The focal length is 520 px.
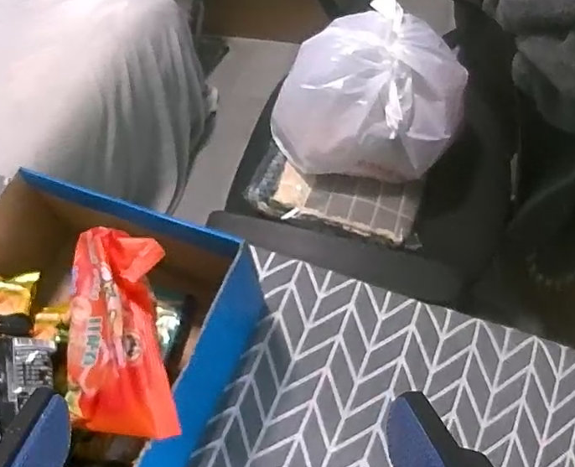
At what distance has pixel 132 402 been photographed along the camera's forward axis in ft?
0.890

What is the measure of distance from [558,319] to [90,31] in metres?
1.211

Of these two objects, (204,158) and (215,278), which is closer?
(215,278)

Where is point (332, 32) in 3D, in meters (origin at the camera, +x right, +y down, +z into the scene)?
(0.066, -0.274, 0.672)

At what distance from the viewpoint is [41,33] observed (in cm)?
110.2

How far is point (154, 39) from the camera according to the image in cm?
113.9

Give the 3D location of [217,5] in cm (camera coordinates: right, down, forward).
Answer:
(-20.8, -73.5, 154.4)

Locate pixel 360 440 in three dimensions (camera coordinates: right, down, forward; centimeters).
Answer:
(5.7, 15.4, 36.7)

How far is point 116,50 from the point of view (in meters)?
1.057

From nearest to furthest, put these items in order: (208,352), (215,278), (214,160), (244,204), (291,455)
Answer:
(208,352), (291,455), (215,278), (244,204), (214,160)

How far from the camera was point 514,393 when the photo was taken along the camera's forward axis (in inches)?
14.66

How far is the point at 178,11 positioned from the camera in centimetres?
123.6

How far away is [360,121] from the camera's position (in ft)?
2.084

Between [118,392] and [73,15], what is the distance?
1.137 m

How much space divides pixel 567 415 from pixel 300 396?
222 millimetres

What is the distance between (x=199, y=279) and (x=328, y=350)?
119mm

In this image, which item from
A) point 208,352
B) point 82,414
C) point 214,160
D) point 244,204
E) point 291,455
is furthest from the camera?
point 214,160

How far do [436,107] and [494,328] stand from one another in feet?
1.135

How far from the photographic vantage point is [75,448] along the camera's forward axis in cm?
31.9

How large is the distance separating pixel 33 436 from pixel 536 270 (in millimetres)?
820

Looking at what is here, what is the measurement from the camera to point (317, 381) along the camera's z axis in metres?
0.394

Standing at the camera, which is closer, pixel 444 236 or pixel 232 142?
pixel 444 236

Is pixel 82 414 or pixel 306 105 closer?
pixel 82 414
